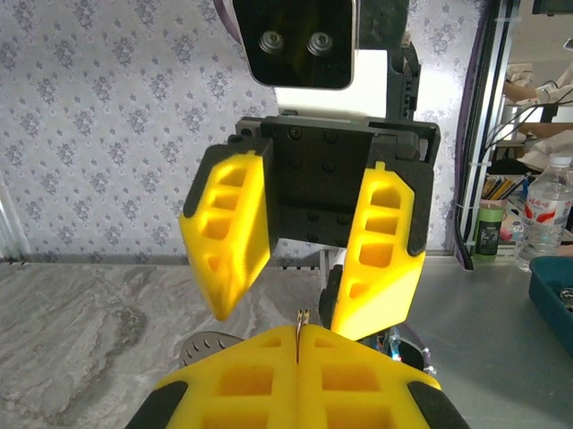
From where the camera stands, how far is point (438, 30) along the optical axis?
60.0 cm

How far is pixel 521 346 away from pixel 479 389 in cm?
11.8

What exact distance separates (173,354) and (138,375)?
0.175ft

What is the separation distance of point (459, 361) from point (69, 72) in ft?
2.77

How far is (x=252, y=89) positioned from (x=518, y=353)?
0.61 m

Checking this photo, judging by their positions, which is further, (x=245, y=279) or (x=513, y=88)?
(x=513, y=88)

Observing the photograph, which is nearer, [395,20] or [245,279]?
[395,20]

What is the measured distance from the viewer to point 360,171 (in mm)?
160

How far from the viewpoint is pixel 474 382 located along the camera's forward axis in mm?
457

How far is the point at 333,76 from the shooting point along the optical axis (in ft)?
0.45

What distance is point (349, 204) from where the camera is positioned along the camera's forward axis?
173 millimetres

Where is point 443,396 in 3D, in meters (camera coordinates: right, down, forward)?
(0.026, 0.031, 0.060)

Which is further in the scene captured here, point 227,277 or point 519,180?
point 519,180

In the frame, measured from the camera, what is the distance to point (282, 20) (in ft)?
0.40

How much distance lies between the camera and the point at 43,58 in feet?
2.18

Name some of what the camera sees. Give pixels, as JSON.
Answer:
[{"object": "blue tub", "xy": [551, 286]}]

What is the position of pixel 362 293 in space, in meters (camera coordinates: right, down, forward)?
(0.022, 0.025, 0.111)

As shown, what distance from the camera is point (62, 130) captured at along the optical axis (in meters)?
0.72
